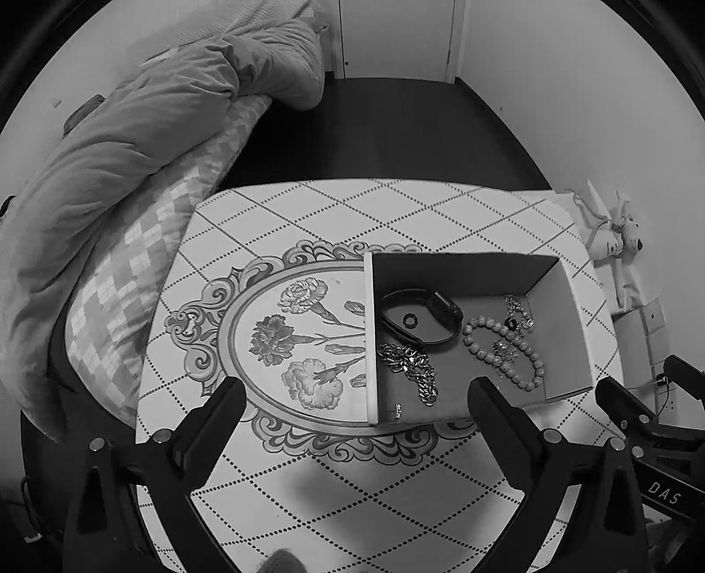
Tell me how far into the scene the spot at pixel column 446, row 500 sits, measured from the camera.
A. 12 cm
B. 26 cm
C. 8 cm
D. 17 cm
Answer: D
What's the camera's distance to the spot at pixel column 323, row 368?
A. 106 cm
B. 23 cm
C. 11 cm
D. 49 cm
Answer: B
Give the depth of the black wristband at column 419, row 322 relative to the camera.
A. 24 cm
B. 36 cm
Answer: A
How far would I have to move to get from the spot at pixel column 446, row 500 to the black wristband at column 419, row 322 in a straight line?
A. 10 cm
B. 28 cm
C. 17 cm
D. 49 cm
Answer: C
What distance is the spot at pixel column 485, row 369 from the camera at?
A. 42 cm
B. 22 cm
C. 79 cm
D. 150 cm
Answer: B
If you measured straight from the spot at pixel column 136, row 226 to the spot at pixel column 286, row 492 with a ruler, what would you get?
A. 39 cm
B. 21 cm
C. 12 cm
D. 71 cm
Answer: A
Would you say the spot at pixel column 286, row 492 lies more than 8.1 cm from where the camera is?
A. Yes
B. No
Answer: A
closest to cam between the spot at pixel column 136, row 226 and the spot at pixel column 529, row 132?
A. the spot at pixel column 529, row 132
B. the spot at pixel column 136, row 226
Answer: B
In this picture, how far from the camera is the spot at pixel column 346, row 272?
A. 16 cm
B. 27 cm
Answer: B
